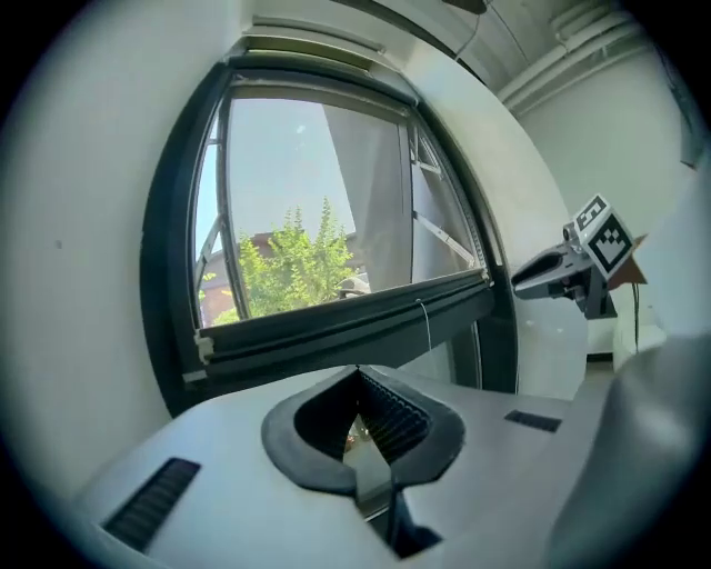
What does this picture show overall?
A fisheye view from a gripper shows a dark-framed window with a leafy green tree outside, pale walls around it, and another gripper carrying a marker cube on the right.

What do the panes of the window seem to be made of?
They seem to be made of clear glass.

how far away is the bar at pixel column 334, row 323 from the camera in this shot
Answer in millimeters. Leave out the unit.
226

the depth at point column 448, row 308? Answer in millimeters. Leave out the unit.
331

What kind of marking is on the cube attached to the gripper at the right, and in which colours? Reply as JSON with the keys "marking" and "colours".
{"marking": "square fiducial marker pattern", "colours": ["black", "white"]}

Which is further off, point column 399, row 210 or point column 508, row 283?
point column 399, row 210

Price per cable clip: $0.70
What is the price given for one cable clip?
$0.70 per clip

